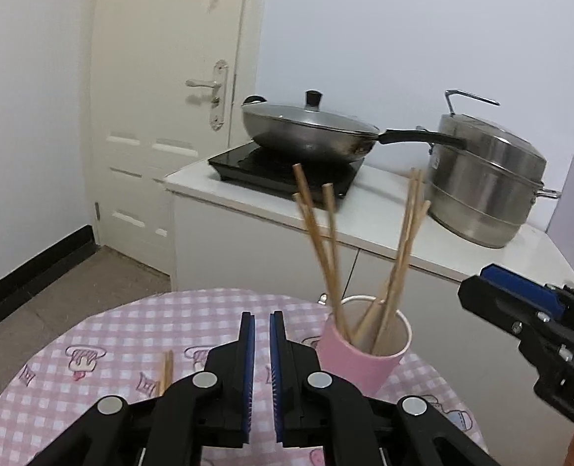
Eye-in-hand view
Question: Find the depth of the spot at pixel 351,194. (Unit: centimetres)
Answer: 65.6

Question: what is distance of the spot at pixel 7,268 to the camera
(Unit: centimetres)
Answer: 102.6

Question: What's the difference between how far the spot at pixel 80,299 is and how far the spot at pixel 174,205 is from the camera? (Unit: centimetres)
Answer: 59.3

